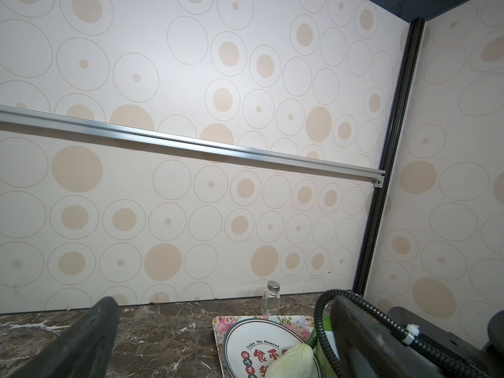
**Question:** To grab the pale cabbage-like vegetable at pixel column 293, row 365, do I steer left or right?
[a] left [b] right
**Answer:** b

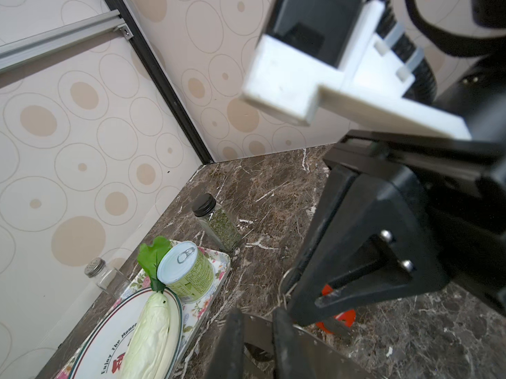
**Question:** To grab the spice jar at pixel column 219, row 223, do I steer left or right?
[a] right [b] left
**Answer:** b

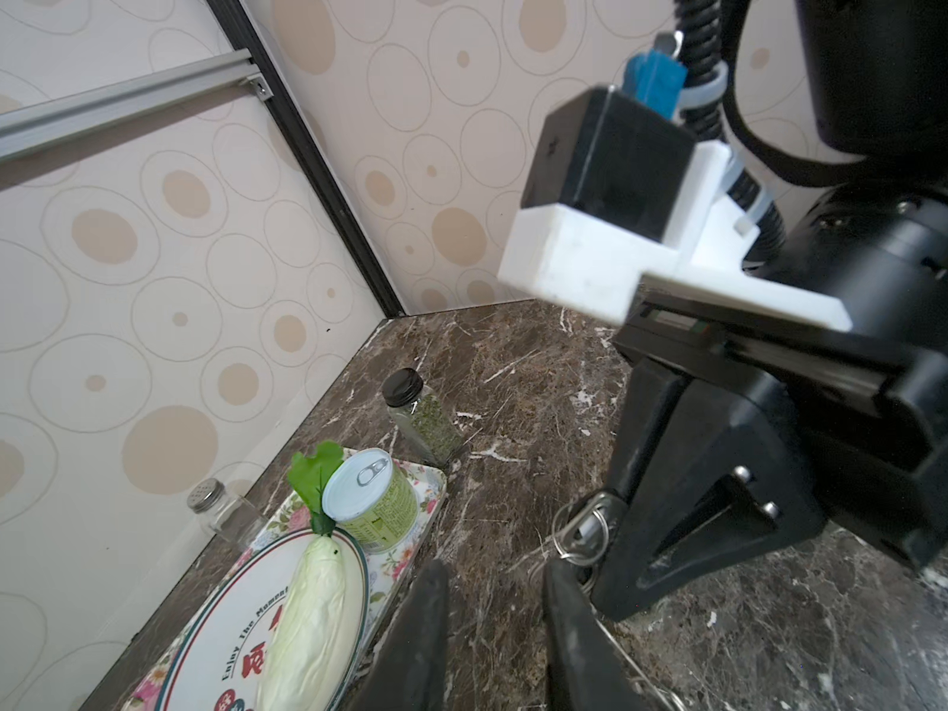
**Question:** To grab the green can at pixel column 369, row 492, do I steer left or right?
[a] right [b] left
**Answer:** b

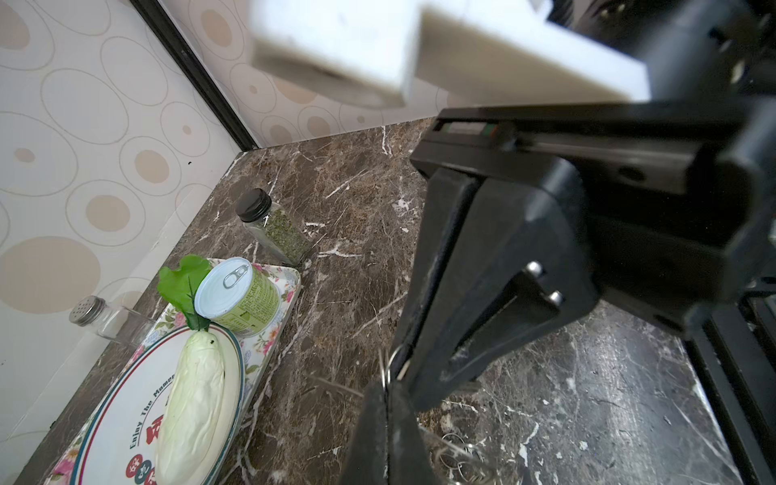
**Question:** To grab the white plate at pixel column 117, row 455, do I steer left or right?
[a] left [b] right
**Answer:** a

